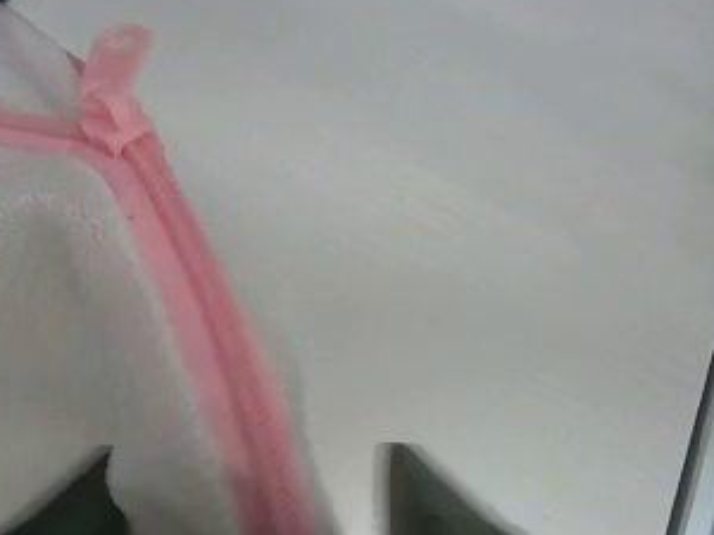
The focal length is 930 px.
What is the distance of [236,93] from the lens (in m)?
0.364

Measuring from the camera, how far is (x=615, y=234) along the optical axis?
1.242 feet

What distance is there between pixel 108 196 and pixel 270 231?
21.7 centimetres

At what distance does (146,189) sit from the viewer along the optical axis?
121 millimetres

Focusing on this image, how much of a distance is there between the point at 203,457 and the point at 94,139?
45 mm

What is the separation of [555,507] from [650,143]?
17.0cm

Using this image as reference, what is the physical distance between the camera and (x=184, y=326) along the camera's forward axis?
11.4 cm

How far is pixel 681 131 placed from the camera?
1.362 ft

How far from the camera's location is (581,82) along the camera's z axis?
0.414 metres

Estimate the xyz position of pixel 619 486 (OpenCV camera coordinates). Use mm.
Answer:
(90, 75, 325)

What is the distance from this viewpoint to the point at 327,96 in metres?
0.374

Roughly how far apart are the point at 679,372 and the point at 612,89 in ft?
0.427

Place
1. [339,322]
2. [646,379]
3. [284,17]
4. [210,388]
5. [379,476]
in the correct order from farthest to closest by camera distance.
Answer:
1. [284,17]
2. [646,379]
3. [339,322]
4. [379,476]
5. [210,388]

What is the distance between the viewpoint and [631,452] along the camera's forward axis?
1.091 ft

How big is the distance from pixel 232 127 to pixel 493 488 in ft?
0.536

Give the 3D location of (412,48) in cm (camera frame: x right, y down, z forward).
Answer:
(2.2, -9.0, 39.8)

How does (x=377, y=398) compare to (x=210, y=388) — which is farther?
(x=377, y=398)

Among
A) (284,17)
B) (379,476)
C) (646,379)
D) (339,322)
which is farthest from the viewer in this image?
(284,17)

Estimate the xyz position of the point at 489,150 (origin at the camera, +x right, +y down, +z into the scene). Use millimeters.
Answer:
(51, -45, 382)

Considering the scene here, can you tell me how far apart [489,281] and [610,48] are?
14.1cm

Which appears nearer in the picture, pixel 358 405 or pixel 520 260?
pixel 358 405

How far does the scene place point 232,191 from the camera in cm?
34.1

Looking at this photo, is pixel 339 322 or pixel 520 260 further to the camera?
pixel 520 260
